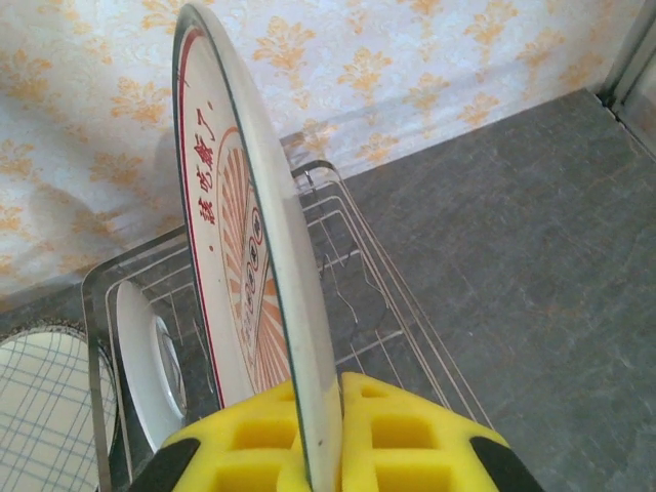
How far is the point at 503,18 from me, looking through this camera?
41.7 cm

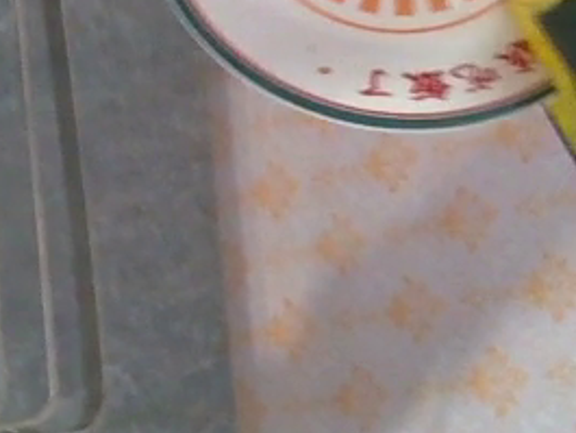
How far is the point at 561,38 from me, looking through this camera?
25.0 cm

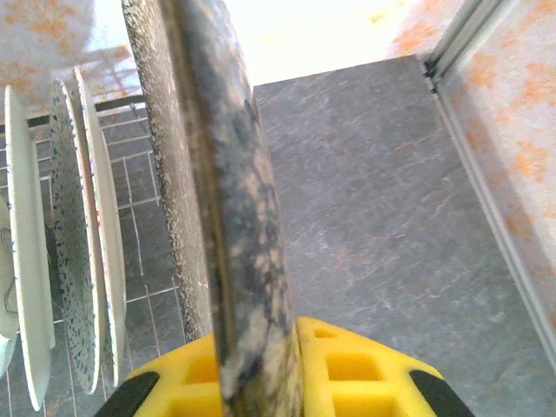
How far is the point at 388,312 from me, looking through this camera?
40.4 cm

